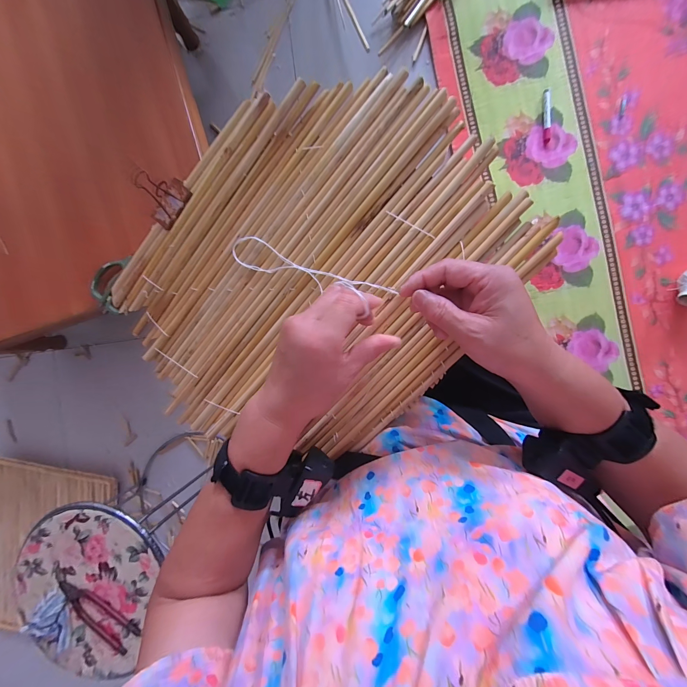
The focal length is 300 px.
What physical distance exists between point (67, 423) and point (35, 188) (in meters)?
0.616

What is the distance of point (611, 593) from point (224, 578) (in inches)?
11.26

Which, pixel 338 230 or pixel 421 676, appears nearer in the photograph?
pixel 421 676

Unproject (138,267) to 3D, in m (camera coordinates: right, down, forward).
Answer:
(-0.229, -0.085, 0.332)

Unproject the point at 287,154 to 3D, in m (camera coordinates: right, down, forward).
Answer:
(-0.057, -0.190, 0.297)

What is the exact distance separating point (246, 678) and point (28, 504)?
3.591 ft

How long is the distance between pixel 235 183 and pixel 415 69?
649 millimetres

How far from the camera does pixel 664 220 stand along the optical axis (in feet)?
1.956

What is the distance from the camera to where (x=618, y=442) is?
22.8 centimetres

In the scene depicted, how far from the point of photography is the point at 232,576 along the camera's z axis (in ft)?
0.900

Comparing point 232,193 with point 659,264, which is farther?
point 659,264

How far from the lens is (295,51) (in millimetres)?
709

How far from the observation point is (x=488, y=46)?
0.638 metres

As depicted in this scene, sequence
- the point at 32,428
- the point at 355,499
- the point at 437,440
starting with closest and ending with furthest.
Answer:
the point at 355,499 < the point at 437,440 < the point at 32,428

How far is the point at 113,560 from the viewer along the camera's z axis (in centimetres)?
47.7

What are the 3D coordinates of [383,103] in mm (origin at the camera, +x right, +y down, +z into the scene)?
(37, -227, 280)

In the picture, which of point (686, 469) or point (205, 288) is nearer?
point (686, 469)

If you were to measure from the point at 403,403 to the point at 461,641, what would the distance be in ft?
0.613

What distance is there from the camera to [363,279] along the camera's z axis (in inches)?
12.01

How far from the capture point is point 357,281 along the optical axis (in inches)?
11.99

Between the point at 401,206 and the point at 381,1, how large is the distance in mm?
722

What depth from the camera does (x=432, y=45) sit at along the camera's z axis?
655 millimetres

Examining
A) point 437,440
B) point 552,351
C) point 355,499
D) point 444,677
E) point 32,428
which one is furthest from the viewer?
point 32,428
